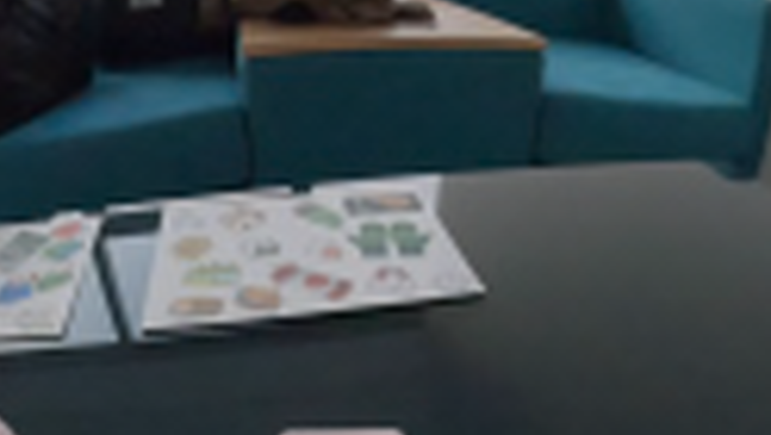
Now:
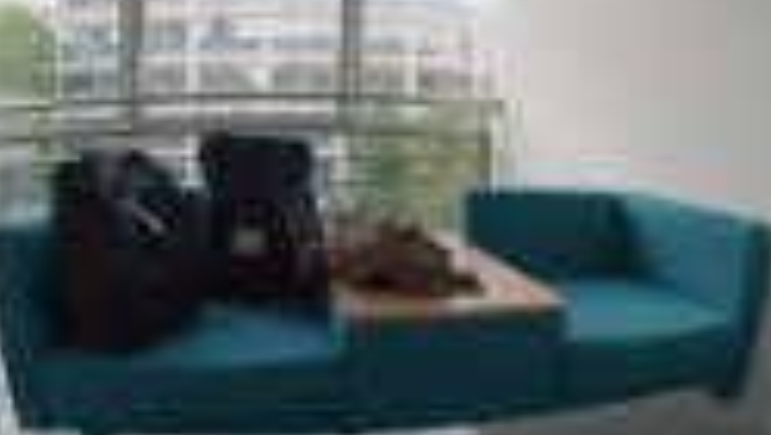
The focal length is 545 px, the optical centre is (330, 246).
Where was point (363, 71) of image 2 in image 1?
out of view
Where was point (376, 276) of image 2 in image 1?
[291, 5]
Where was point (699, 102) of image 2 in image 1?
out of view
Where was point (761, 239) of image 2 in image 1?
out of view
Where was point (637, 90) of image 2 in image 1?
out of view
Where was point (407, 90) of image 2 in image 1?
out of view
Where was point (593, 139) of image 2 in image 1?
out of view
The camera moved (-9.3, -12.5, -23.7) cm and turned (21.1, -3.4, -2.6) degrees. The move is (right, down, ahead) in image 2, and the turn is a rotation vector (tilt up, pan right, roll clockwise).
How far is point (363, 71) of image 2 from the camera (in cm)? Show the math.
Match in image 1: out of view, so can't triangulate
Depth ≈ 300.2 cm
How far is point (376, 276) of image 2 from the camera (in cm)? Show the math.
Match in image 1: (291, 5)
Lens distortion: too large to triangulate
Depth ≈ 111.9 cm
